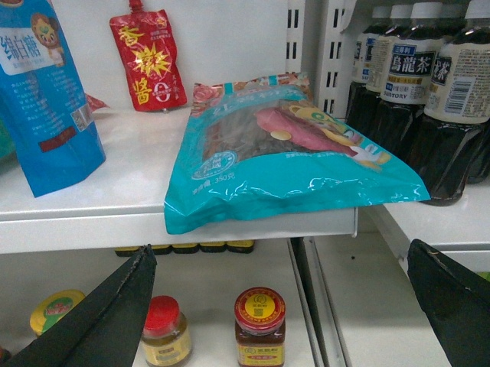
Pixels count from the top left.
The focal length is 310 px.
Prompt: You're trying to reach the blue pouch. Move left or right?
Response: Left, as far as I can tell.

Prompt: Tell me whether the teal snack bag is left or right of the end effector.
Response: right

Prompt: How far forward must the end effector still travel before its fingertips come level with the blue pouch?
Response: About 8.1 inches.

Prompt: whats the distance gripper tips -> the red-lidded sauce jar
Response: I'd put it at 13.2 inches.

Prompt: Along the approach axis only, how far from the fingertips to the teal snack bag?
Response: I'd say 6.6 inches.

